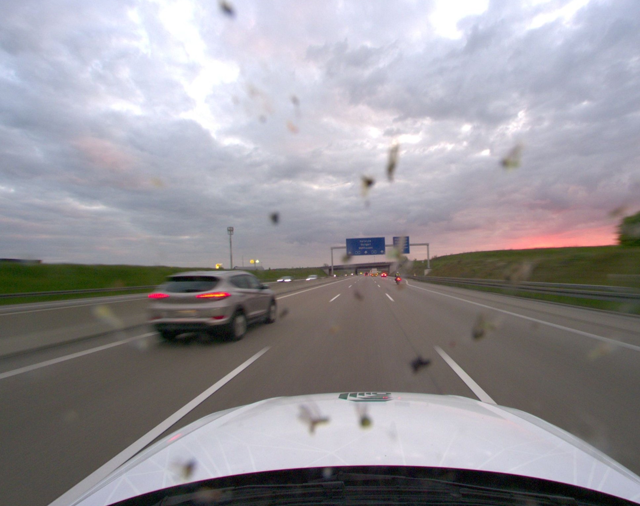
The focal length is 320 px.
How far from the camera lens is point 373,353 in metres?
5.88

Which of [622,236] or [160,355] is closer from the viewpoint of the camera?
[160,355]

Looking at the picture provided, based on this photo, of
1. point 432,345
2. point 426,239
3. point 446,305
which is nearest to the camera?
point 432,345

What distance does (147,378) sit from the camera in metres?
5.06

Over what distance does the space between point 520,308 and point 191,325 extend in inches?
474

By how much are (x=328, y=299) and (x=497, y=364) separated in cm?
1439

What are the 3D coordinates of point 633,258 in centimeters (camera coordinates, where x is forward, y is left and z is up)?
(1527, -1691, -27)

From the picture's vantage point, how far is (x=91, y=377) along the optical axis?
5.22 m

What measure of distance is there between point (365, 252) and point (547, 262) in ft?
168

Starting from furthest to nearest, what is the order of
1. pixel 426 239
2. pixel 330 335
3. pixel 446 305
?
pixel 426 239 > pixel 446 305 > pixel 330 335

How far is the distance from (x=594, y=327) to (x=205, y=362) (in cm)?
929

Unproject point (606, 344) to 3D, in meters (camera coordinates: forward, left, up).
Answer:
(5.73, -5.80, -1.82)

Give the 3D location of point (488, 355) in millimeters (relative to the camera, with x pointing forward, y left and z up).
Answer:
(5324, -3022, -1817)

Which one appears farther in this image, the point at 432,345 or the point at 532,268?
the point at 532,268

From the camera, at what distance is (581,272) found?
18.3m

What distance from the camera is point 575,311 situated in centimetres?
1070

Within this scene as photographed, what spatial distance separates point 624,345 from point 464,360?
3.61 m

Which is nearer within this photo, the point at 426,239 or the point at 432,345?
the point at 432,345

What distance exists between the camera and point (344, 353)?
5.94 m

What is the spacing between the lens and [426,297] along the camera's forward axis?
1862 centimetres

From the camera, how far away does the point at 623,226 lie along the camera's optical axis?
45792 mm

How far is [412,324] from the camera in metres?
8.97

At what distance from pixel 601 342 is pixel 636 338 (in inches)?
47.5
